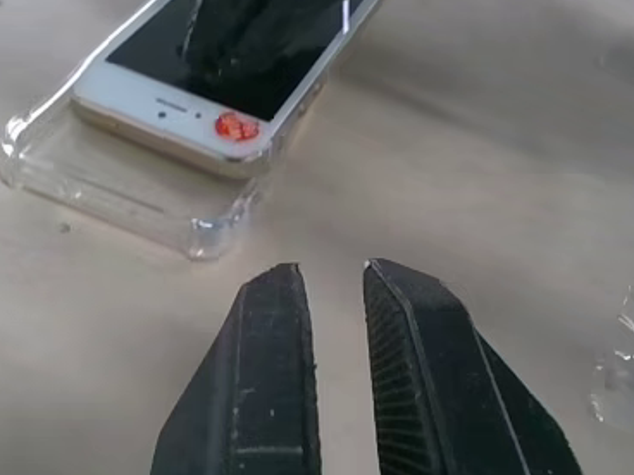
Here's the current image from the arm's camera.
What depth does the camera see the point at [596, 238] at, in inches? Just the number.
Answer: 7.0
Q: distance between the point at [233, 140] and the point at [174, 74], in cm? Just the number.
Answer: 2.7
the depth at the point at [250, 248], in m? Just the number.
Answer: 0.150
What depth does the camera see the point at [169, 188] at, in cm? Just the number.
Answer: 15.8
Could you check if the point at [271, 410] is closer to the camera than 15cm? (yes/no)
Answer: yes
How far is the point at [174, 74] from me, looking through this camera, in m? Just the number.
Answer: 0.175
